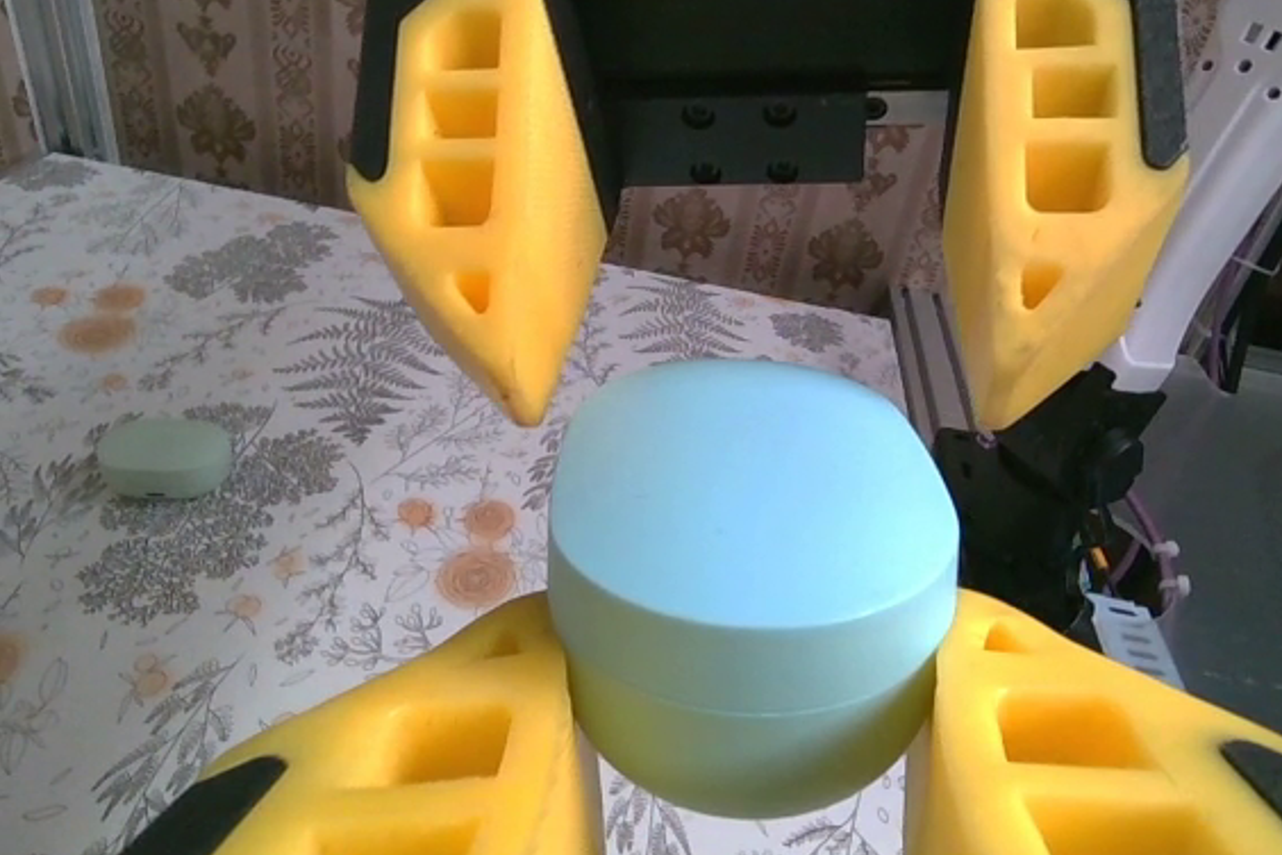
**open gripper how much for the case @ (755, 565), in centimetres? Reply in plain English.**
The case @ (755, 565) measures 3.5 cm across.

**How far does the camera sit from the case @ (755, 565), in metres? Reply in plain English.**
The case @ (755, 565) sits 0.072 m from the camera.

